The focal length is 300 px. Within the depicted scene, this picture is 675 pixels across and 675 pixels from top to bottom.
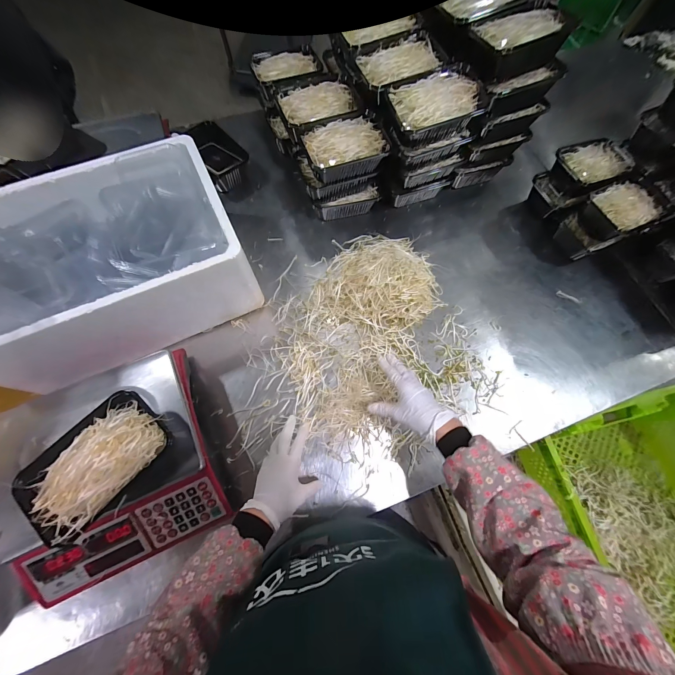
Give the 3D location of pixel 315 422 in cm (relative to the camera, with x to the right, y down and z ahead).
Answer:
(-4.3, 16.8, 58.5)

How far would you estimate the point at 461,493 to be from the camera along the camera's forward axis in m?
0.40

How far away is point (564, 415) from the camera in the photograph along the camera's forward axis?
62.1 cm

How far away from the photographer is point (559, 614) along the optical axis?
264 millimetres

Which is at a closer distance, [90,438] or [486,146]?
[90,438]

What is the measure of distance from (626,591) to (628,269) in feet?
2.58

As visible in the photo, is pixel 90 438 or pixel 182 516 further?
pixel 182 516

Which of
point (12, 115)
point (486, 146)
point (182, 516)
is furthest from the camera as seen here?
point (486, 146)

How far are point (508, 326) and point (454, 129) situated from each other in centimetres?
43.4

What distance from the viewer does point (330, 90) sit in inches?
25.62

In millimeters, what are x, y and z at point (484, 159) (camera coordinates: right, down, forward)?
(375, -454, 753)

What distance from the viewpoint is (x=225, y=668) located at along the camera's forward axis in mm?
227

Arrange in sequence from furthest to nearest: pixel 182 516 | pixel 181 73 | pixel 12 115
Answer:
1. pixel 181 73
2. pixel 12 115
3. pixel 182 516

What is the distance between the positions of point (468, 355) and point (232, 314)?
526 millimetres

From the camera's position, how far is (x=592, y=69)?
3.578 ft

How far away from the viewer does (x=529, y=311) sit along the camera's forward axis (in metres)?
0.70

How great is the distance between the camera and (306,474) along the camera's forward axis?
1.833 ft

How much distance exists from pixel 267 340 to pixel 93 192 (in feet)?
1.43

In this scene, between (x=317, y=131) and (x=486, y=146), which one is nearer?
(x=317, y=131)

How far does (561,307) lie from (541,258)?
13.4cm

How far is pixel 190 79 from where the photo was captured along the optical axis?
2.06 metres

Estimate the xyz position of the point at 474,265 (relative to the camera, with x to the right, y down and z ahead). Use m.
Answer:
(0.343, -0.179, 0.738)

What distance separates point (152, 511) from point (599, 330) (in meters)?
0.97
